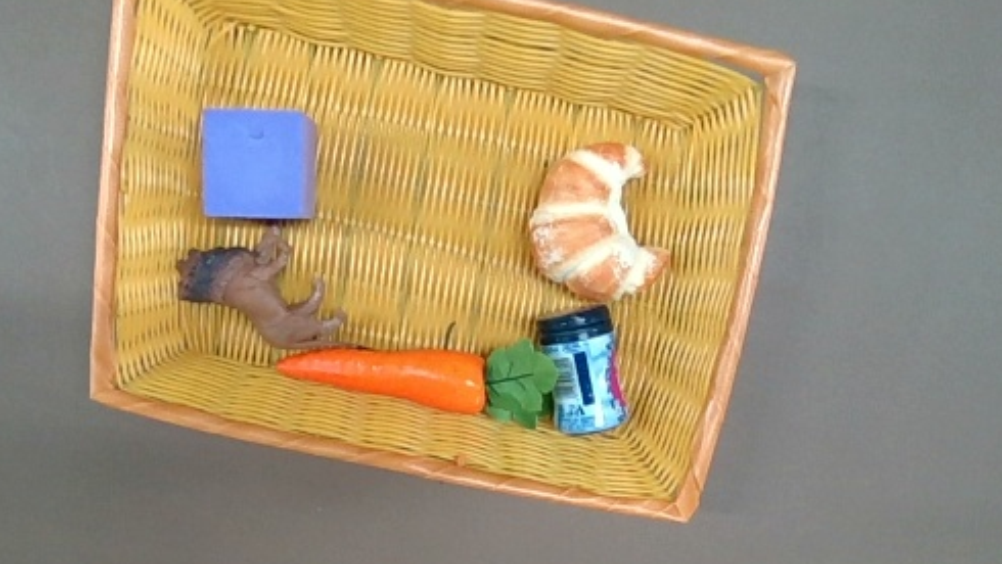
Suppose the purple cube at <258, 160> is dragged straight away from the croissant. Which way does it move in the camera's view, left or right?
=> Left
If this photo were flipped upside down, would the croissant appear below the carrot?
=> Yes
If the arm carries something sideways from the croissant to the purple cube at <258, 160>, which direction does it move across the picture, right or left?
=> Left
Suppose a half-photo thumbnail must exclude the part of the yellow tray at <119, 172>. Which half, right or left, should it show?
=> Right
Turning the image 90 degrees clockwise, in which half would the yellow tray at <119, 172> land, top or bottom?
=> Top
